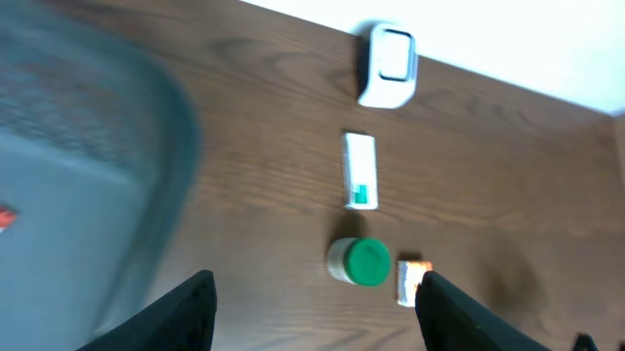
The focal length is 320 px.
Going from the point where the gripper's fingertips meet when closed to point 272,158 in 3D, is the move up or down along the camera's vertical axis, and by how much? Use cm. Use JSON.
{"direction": "up", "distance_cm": 6.2}

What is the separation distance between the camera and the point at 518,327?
2.032 ft

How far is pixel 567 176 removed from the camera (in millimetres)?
768

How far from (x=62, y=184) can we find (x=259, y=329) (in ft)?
1.039

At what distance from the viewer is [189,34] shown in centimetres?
49.0

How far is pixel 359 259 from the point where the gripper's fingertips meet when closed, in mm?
352

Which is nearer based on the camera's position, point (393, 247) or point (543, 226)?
point (393, 247)

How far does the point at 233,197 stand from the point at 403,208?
0.981 ft

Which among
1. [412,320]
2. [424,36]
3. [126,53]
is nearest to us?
[126,53]

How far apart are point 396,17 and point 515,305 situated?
1.965 feet

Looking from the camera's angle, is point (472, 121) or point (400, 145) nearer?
point (400, 145)

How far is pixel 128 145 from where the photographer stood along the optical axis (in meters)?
0.422

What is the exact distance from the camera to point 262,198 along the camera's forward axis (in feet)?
1.585

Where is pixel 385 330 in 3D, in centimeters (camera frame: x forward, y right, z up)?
(51.9, 11.5, -25.3)

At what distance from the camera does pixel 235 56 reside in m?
0.510

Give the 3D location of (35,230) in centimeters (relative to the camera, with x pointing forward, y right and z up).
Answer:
(36.3, -32.4, -6.3)

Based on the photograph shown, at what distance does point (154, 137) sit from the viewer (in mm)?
439

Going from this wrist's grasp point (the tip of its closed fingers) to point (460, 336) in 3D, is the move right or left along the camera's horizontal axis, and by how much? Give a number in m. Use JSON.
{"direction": "right", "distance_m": 0.033}

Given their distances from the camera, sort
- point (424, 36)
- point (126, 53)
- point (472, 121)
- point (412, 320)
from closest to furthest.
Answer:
point (126, 53) < point (412, 320) < point (424, 36) < point (472, 121)

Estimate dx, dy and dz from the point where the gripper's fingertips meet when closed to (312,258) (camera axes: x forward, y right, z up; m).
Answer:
(0.399, -0.004, -0.095)

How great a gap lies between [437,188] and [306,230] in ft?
0.917

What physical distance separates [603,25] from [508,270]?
0.476 m

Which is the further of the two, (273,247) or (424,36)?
(424,36)

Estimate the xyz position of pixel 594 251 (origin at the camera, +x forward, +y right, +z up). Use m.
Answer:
(0.751, 0.668, -0.180)

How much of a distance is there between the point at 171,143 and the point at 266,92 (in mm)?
169

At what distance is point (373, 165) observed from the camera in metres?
0.538

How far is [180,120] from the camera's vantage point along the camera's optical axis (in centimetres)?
46.0
